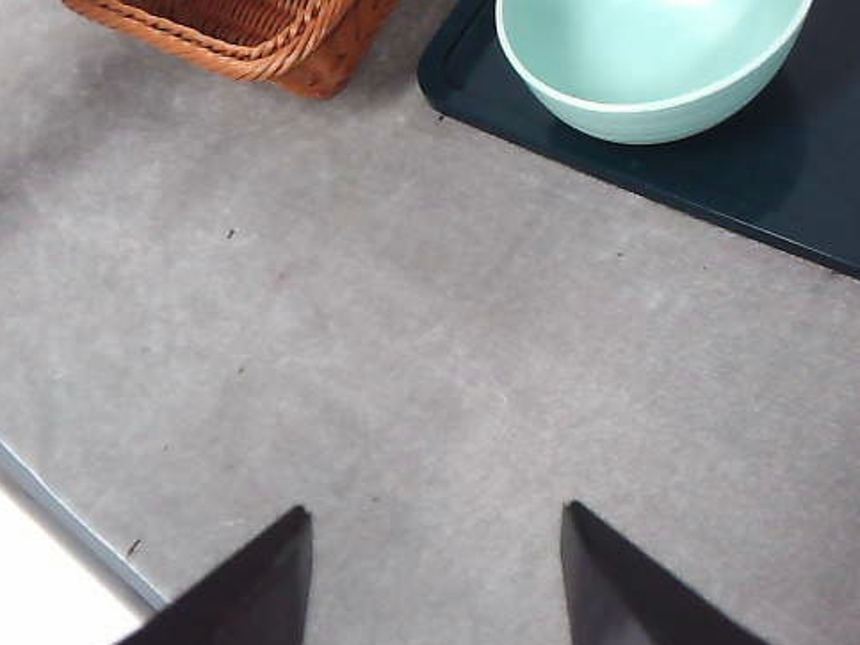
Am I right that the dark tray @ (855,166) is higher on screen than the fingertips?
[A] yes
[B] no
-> A
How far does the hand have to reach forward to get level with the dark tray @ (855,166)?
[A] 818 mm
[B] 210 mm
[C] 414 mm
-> B
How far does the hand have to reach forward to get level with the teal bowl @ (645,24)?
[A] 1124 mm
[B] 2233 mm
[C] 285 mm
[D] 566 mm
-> C
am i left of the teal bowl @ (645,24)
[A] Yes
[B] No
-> A
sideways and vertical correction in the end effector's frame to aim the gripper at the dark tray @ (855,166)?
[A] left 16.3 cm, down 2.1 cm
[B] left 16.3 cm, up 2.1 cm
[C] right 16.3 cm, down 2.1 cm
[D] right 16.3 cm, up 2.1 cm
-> D
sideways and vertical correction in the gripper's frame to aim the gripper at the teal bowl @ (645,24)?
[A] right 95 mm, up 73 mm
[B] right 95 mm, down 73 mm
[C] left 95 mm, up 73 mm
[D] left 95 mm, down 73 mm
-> A
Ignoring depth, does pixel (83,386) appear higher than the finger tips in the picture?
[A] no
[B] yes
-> B
